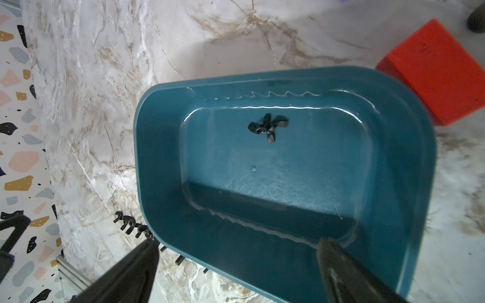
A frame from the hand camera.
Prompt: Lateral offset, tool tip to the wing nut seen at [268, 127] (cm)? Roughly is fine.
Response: 3 cm to the right

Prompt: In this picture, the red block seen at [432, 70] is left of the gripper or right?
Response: Right

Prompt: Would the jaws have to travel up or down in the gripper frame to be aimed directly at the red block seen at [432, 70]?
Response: Up

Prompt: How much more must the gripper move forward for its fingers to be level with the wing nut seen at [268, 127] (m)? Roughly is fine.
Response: 0.11 m

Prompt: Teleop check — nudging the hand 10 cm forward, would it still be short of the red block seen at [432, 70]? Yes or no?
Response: No

